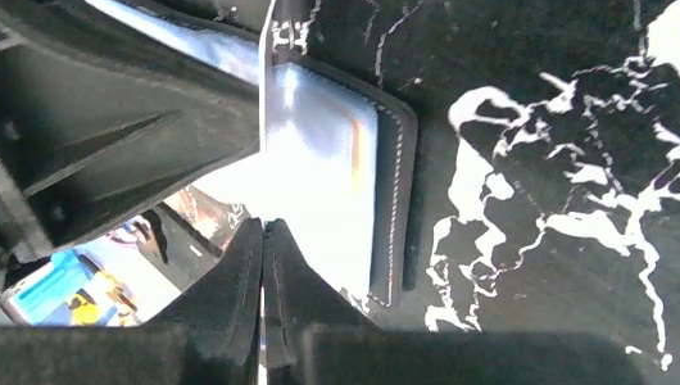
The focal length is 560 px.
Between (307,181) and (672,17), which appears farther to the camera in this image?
(307,181)

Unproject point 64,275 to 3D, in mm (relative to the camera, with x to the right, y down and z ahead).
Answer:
(-410, 124, 791)

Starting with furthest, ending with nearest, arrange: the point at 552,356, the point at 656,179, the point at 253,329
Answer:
the point at 656,179
the point at 253,329
the point at 552,356

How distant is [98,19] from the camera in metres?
0.146

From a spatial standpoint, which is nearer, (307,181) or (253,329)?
(253,329)

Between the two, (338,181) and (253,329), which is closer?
(253,329)

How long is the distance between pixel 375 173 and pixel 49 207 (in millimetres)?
98

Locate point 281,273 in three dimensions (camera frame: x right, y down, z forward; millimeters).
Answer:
(-11, 15, 102)

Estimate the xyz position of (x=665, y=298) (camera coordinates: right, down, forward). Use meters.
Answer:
(0.077, 0.025, 0.145)

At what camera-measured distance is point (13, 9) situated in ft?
0.380

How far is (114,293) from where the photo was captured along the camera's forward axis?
2.423 ft

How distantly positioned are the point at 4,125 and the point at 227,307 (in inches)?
3.57

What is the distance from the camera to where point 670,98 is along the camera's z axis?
111 millimetres

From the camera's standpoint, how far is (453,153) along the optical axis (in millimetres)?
158

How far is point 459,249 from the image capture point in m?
0.185

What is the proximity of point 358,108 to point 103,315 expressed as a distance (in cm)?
78.1

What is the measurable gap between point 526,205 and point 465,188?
0.018 m

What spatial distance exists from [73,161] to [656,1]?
138mm

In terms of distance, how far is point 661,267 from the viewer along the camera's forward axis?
0.456 feet

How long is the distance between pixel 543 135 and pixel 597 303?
55mm

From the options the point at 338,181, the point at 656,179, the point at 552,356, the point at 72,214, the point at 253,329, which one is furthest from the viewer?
the point at 338,181

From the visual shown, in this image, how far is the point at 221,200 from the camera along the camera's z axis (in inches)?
10.81

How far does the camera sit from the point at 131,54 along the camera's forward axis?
144 mm
